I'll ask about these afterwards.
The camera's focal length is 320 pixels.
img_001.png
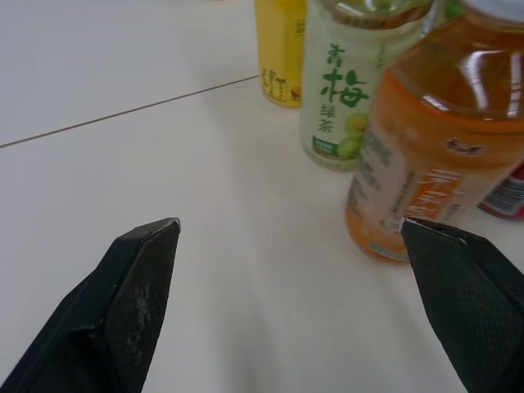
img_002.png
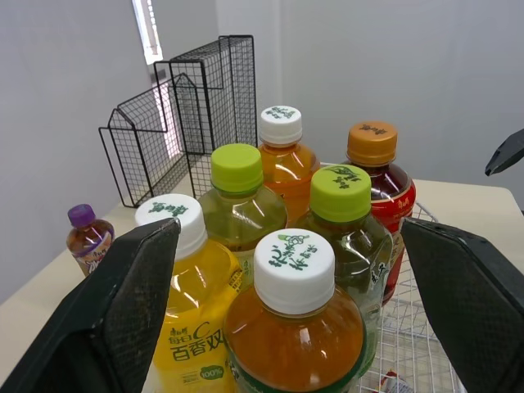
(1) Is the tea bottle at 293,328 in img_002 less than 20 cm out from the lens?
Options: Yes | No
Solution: Yes
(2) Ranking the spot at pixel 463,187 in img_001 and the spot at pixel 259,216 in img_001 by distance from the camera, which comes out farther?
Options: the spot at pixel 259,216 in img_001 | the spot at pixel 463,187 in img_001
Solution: the spot at pixel 259,216 in img_001
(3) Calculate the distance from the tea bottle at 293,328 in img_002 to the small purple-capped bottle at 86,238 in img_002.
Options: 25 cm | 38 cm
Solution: 38 cm
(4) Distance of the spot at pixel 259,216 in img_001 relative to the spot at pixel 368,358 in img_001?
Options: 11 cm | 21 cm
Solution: 11 cm
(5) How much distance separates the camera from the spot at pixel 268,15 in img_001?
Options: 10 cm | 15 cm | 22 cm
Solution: 22 cm
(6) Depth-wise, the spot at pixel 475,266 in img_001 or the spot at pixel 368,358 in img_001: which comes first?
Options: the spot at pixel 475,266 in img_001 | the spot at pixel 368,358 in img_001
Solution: the spot at pixel 475,266 in img_001
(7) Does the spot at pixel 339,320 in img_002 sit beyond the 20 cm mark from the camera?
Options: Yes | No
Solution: No
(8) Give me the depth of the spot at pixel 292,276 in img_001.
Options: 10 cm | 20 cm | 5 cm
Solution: 20 cm
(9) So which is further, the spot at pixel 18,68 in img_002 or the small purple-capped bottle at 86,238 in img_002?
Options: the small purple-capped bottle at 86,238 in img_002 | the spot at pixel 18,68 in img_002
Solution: the spot at pixel 18,68 in img_002
